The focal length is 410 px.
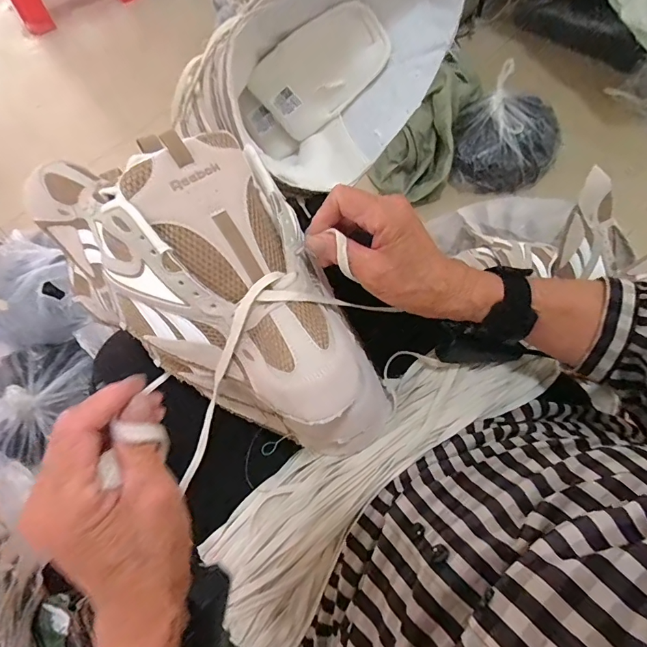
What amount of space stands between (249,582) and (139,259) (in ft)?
0.904

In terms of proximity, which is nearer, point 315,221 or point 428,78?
point 315,221

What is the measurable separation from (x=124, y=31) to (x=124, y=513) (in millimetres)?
1984

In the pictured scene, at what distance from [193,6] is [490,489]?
81.27 inches

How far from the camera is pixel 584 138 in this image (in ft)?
3.481

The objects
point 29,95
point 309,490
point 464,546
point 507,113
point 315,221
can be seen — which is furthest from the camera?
point 29,95

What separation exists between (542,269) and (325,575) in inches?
19.82

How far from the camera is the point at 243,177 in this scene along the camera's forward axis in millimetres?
290

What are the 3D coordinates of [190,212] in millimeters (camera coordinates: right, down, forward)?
(-87, -73, 271)

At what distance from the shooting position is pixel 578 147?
42.23 inches

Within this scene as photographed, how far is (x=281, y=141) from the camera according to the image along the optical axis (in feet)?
1.496

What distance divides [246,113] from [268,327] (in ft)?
0.879

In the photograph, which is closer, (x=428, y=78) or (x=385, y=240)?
(x=385, y=240)

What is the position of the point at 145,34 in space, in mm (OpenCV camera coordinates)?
(-704, -1150, 1637)

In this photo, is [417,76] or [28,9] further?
[28,9]

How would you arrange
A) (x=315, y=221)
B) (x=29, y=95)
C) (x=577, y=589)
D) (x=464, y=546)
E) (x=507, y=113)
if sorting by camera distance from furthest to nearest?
(x=29, y=95), (x=507, y=113), (x=315, y=221), (x=464, y=546), (x=577, y=589)

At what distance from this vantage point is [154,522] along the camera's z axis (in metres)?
0.208

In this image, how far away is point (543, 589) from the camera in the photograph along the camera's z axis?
0.621 ft

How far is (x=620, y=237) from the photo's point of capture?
2.022ft

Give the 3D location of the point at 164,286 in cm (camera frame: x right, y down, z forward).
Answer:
(-10.6, -2.5, 28.1)

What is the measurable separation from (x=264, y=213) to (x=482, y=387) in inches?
9.43

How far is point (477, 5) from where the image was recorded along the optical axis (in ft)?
3.747

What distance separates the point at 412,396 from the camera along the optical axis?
1.283ft
